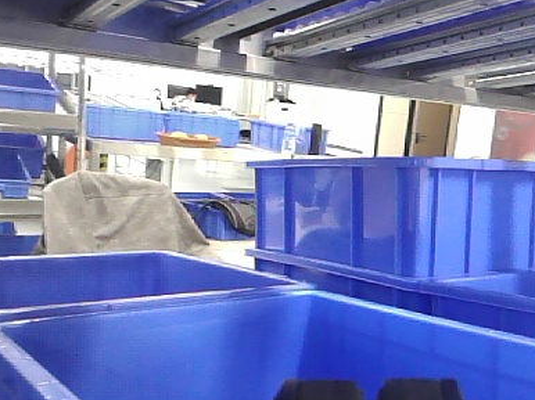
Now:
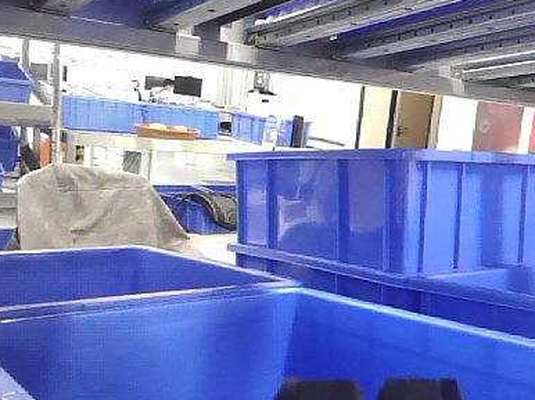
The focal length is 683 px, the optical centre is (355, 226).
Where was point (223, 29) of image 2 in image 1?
[243, 42]
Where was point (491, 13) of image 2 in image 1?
[501, 25]
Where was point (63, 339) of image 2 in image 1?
[90, 337]
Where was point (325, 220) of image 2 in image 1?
[340, 226]
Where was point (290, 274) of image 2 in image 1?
[305, 278]
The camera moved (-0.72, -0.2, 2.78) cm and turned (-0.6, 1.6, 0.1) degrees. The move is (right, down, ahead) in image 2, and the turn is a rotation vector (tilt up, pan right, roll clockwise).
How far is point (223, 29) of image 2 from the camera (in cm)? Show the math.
Match in image 1: (243, 42)
Lens distortion: small
Without the rotation = (243, 42) rotated by (0.6, -1.6, -0.1) degrees = (223, 34)
Disparity in y = 34 − 29 = 5 px, too small to triangulate
Depth ≈ 100.6 cm
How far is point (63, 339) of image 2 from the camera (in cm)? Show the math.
Match in image 1: (90, 337)
Lens distortion: small
Without the rotation = (90, 337) rotated by (0.6, -1.6, -0.1) degrees = (68, 331)
Disparity in y = 331 − 339 = -8 px, too small to triangulate
Depth ≈ 53.7 cm
